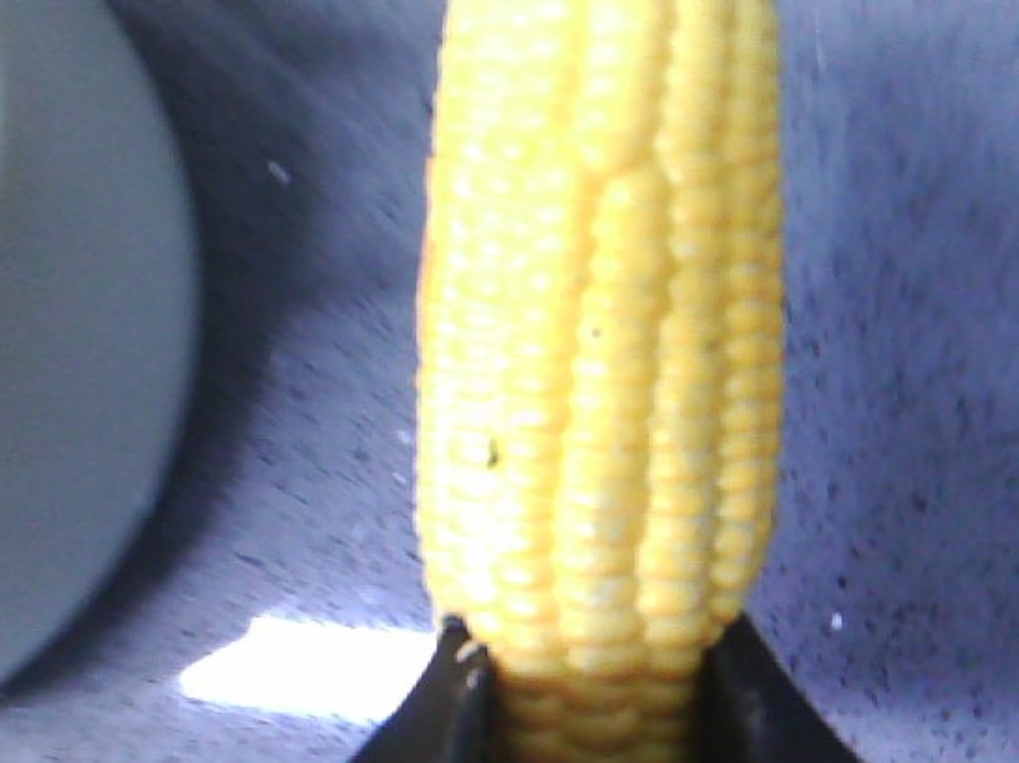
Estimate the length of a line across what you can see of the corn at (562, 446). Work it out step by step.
Physical size ≈ 3.9 cm
Edges: (419, 445), (777, 448)
Size in pixels = √((777 − 419)² + (448 − 445)²) = 358 px
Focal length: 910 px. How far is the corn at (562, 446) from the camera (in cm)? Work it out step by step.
Distance = focal length × physical size / size in pixels = 910 × 3.9 / 358 = 9.9 cm
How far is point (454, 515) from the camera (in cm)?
9.7
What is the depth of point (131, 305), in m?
0.22
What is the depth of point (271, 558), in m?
0.26
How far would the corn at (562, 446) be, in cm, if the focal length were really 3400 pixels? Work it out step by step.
Distance = focal length × physical size / size in pixels = 3400 × 3.9 / 358 = 37.0 cm
